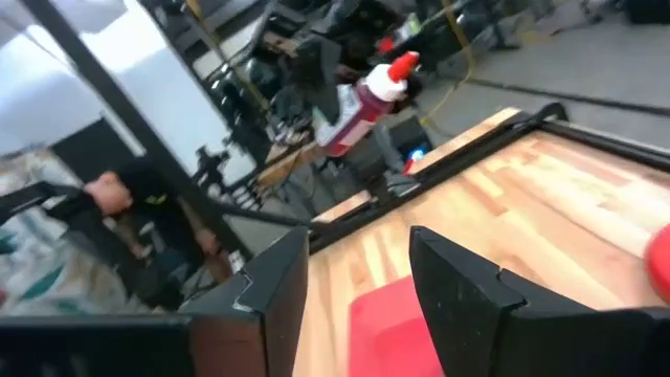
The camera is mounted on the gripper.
The point at [295, 182] lies at roughly 1.88 metres from the camera.
Going straight from the point at [104, 302] to the point at [309, 86] covers 3.07 metres.
Between the point at [104, 302] and the point at [309, 86], the more distant from the lens is the point at [104, 302].
The direct distance between the point at [140, 60] and the point at [295, 182] works out to 2.71 metres.
The segment joining the point at [554, 270] and the point at [454, 120] has a length of 3.14 metres.
Looking at the point at [554, 270] and the point at [454, 120], the camera sits closer to the point at [554, 270].
The point at [140, 60] appears at a camera distance of 3.47 metres.
The camera sees the point at [420, 281] at a depth of 0.10 metres.
